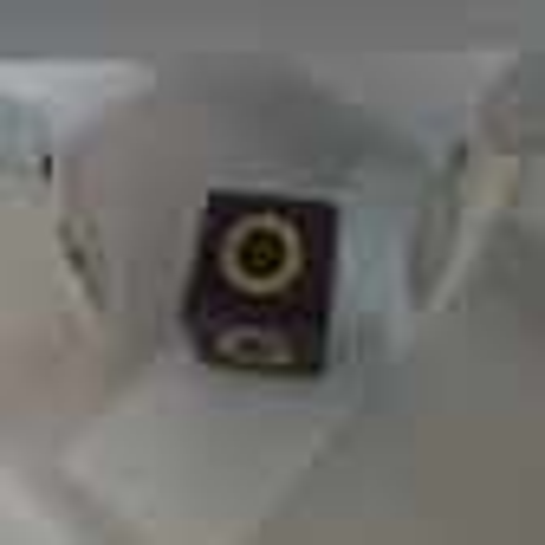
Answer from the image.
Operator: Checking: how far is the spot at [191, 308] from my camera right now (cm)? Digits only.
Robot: 15.4
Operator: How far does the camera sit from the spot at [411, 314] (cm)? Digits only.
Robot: 19.7
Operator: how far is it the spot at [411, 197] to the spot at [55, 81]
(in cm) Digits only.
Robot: 12.7
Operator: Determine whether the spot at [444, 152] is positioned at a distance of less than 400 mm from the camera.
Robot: Yes.
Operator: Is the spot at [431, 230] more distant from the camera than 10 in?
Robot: No.
